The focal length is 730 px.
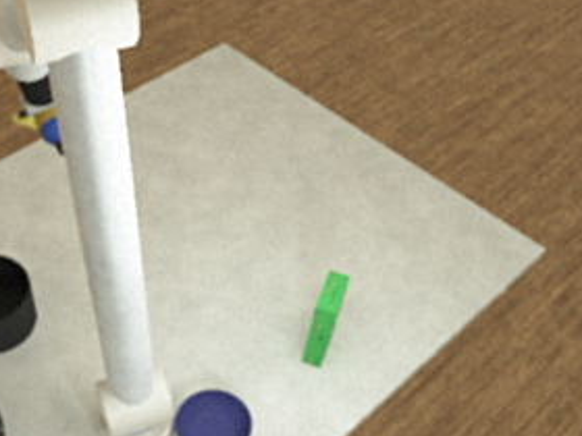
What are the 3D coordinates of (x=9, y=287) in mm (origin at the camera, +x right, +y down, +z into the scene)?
(-556, 134, 1381)

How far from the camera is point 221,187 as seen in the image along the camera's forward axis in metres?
1.651

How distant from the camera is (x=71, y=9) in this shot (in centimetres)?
70.1

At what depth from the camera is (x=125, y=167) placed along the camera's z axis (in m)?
0.854

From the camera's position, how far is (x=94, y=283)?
94.2 centimetres

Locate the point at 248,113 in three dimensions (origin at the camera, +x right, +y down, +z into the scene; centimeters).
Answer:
(-10.8, -25.3, 184.4)

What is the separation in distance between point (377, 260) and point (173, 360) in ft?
1.608

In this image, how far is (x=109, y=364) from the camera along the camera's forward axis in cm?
104.4

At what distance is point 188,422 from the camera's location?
3.994ft

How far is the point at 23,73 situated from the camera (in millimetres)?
1002

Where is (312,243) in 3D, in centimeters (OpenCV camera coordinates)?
(4.5, 5.7, 156.4)

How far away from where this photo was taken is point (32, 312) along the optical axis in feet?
4.262

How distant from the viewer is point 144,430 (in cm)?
115.8
